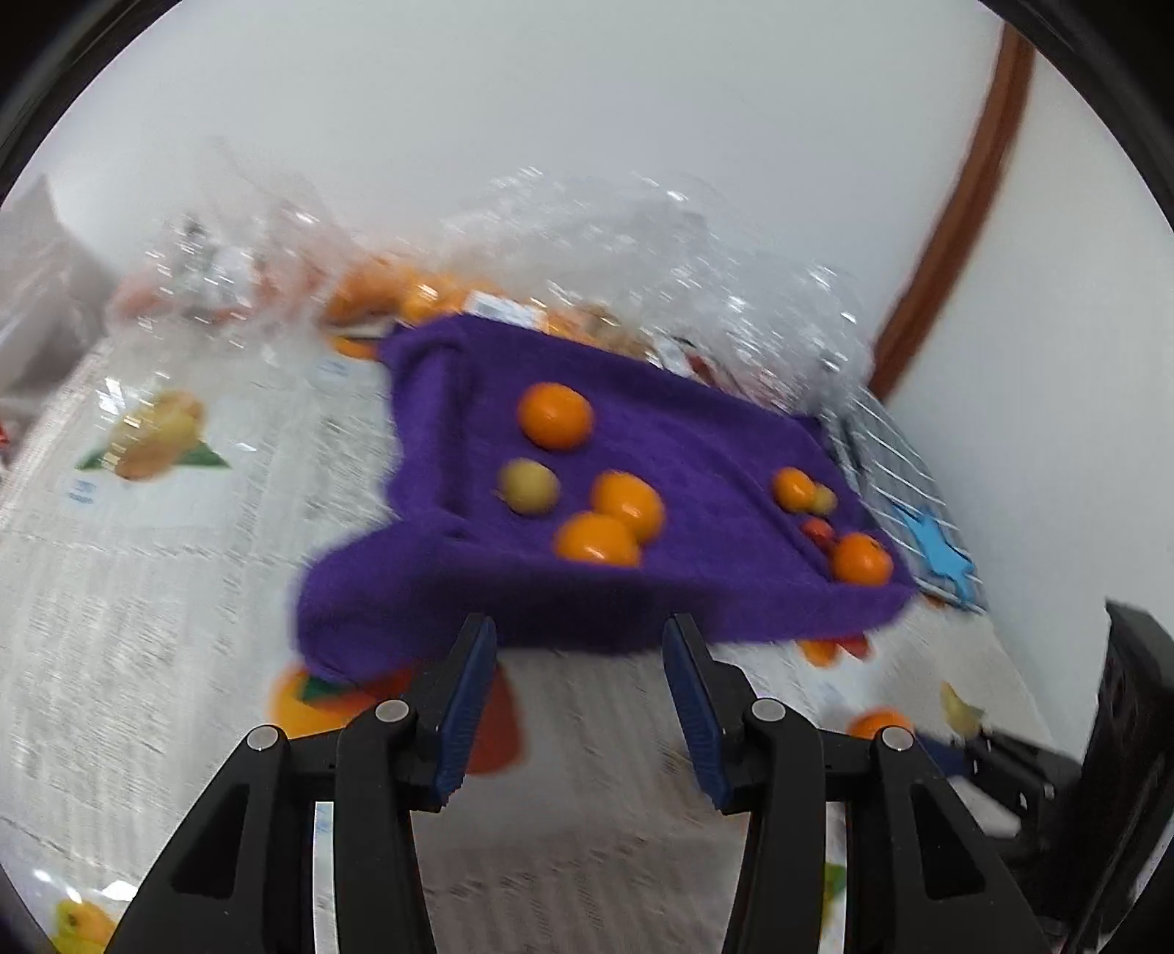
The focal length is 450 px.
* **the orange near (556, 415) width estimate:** 4 centimetres.
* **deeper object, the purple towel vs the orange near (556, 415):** The orange.
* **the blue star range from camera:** 37 centimetres.
